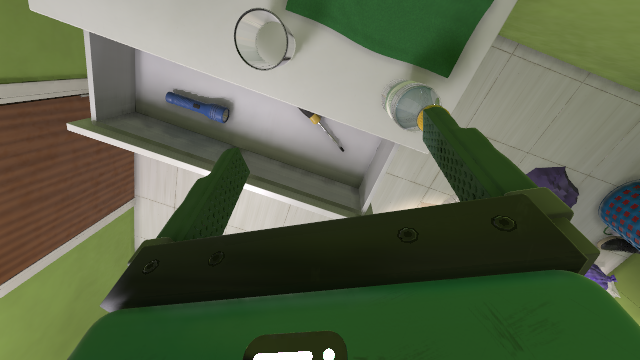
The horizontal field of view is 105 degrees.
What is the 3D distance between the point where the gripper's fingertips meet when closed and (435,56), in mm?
384

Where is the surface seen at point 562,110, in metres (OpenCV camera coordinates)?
(1.289, -0.369, 1.306)

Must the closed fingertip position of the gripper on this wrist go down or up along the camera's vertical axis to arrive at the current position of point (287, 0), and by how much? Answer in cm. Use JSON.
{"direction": "up", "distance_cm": 27.7}

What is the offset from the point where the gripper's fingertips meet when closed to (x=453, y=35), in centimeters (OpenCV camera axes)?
(21.6, -21.7, 25.6)

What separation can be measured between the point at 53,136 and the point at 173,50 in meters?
1.117

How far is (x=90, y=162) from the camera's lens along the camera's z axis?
1327 millimetres

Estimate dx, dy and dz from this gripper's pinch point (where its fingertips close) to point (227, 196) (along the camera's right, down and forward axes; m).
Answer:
(-0.055, 0.031, -0.018)

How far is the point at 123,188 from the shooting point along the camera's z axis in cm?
164.3

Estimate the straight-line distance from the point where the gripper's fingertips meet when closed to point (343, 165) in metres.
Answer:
0.576

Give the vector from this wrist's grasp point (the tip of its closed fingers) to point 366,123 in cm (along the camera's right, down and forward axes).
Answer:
(8.7, -8.9, 33.5)

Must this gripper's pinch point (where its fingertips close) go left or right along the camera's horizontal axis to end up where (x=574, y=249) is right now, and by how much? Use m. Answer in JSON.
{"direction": "right", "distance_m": 0.044}

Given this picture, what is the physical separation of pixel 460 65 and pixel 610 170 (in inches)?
68.93

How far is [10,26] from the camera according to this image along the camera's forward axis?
848 millimetres

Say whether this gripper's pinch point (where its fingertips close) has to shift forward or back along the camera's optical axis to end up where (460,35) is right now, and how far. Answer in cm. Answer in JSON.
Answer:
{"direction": "forward", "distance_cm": 25.5}

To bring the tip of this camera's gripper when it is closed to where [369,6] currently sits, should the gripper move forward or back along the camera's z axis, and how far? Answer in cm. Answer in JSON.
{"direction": "forward", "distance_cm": 24.9}

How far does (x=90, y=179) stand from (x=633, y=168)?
3.067 m

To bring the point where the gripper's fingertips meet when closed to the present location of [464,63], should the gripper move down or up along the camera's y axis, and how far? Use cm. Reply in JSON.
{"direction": "up", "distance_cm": 18.0}

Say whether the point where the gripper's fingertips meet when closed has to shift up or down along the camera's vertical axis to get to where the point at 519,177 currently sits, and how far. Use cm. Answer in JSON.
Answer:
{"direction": "down", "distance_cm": 2.2}

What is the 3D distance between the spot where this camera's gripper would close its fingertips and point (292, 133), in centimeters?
56.0

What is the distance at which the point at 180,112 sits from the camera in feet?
2.281
